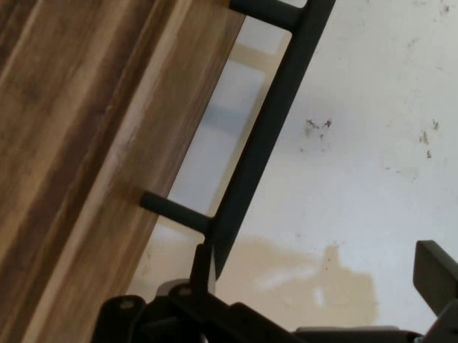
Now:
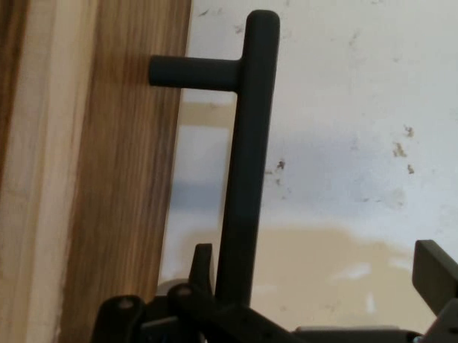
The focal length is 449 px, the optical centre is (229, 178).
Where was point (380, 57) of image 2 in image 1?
[429, 63]
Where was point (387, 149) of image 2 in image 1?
[415, 135]
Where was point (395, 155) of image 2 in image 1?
[420, 141]
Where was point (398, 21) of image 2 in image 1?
[449, 40]
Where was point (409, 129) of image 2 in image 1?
[436, 123]
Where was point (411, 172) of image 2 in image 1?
[429, 156]
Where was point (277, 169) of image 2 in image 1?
[324, 126]
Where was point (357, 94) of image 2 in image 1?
[403, 86]
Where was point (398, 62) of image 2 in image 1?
[441, 70]
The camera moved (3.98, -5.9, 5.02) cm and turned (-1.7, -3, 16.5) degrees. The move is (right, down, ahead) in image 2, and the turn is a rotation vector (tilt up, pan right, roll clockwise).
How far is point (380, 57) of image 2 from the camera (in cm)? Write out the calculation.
Match in image 1: (429, 63)
Lens distortion: small
With the camera's turn undone = (429, 63) rotated by (1.7, 3, -16.5) degrees = (415, -11)
Parallax in y = -11 − 57 = -68 px
Pixels from centre = -11 − 178 = -189 px
Depth = (focal length × move down − pixels from centre × move ahead) ÷ parallax = (449 × (-5.9) − (-189) × 5.02) ÷ (-68) = (-2649.1 − (-948.78)) ÷ (-68) = -1700.32 ÷ (-68) = 25.0 cm
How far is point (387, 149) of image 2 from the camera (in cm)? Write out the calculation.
Match in image 1: (415, 135)
Lens distortion: small
With the camera's turn undone = (415, 135) rotated by (1.7, 3, -16.5) degrees = (421, 65)
Parallax in y = 65 − 149 = -84 px
Pixels from centre = 65 − 178 = -113 px
Depth = (focal length × move down − pixels from centre × move ahead) ÷ parallax = (449 × (-5.9) − (-113) × 5.02) ÷ (-84) = (-2649.1 − (-567.26)) ÷ (-84) = -2081.84 ÷ (-84) = 24.8 cm
